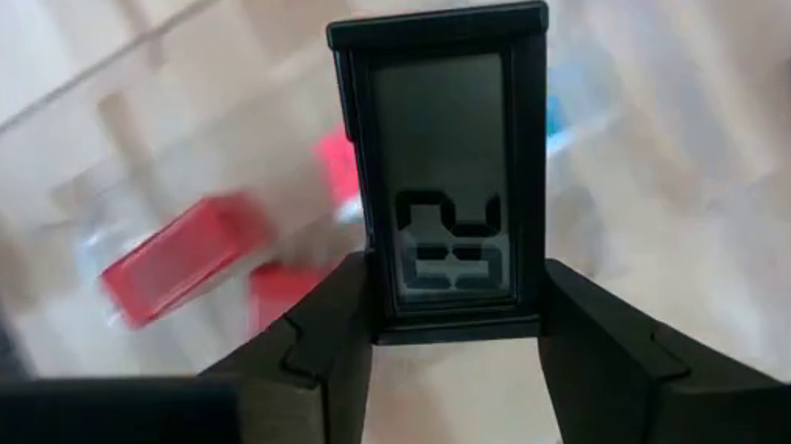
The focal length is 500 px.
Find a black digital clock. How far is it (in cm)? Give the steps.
Position in the image: (443, 67)
Edge pixels: (436, 13), (471, 337)
Span in the image = sqrt((471 - 436)^2 + (337 - 13)^2) = 326 px
Real span ≈ 6.1 cm
Distance from the camera = focal length * real span / span in the image = 500 * 6.1 / 326 = 9.4 cm
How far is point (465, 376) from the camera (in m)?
0.237
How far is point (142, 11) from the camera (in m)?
0.240
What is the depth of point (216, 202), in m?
0.214
